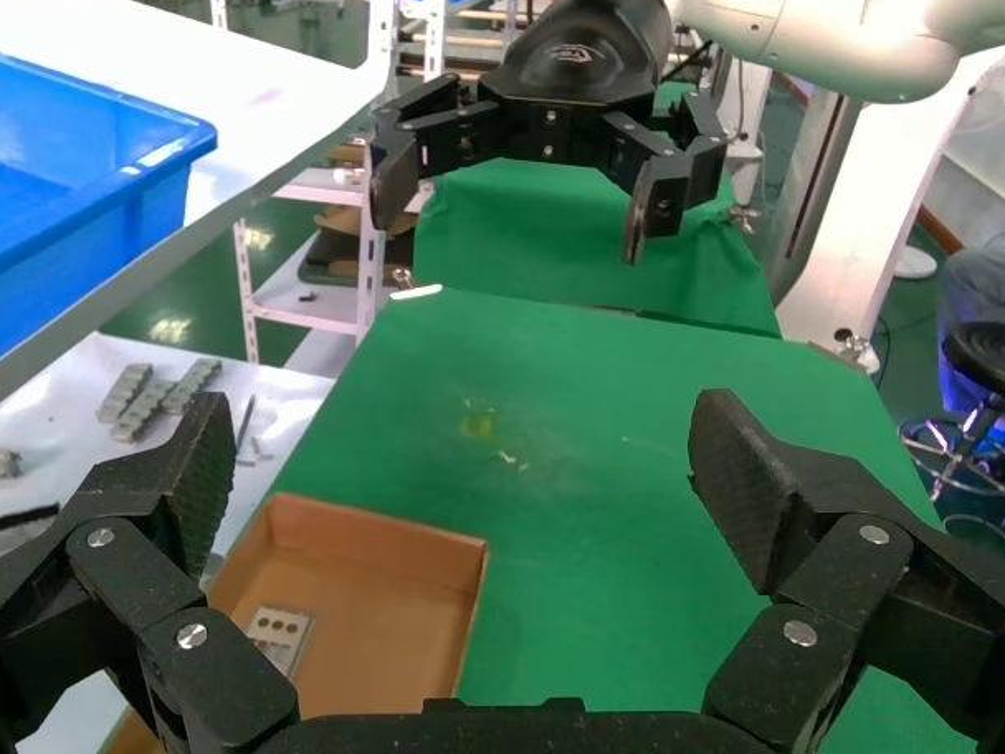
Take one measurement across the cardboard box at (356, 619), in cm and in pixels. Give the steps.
True size ~ 19.1 cm
Endpoints: (214, 585), (466, 646)
Size in pixels = sqrt((466 - 214)**2 + (646 - 585)**2) = 259 px
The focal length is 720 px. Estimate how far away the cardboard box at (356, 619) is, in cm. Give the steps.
Depth = focal length * true size / size in pixels = 720 * 19.1 / 259 = 53.1 cm
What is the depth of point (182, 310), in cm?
234.8
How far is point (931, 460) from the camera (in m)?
2.052
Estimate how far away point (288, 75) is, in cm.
76.6
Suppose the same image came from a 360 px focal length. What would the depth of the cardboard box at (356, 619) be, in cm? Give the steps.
Depth = focal length * true size / size in pixels = 360 * 19.1 / 259 = 26.5 cm
